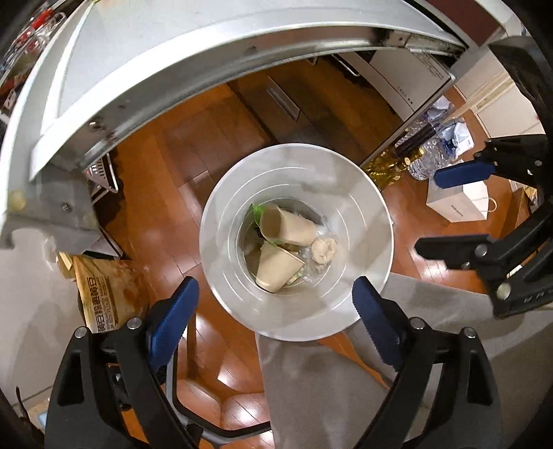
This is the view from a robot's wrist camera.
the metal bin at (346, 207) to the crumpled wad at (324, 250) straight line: 11.8 cm
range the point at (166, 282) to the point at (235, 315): 60.0 cm
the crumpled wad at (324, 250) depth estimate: 44.5 cm
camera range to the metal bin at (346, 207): 36.9 cm
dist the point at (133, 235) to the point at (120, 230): 7.4 cm
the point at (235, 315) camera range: 24.5 cm
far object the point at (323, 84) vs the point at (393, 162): the point at (393, 162)
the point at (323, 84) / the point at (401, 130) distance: 19.7 cm
